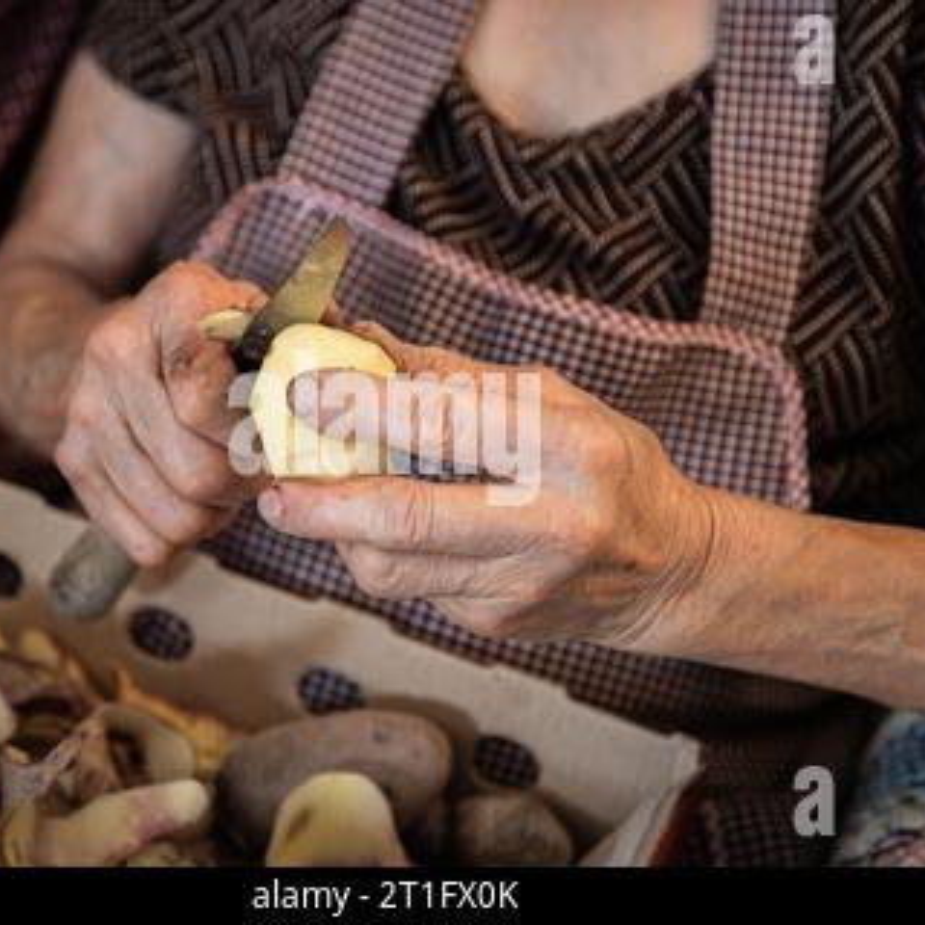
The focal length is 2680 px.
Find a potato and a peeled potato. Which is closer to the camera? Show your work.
Potato: pixel (336, 750), depth ≈ 97.3 cm
Peeled potato: pixel (296, 432), depth ≈ 81.5 cm
Depths: 81.5 < 97.3
Closer to the camera: peeled potato
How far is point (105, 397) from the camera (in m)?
0.932
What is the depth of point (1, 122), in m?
1.190
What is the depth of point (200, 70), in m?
1.112
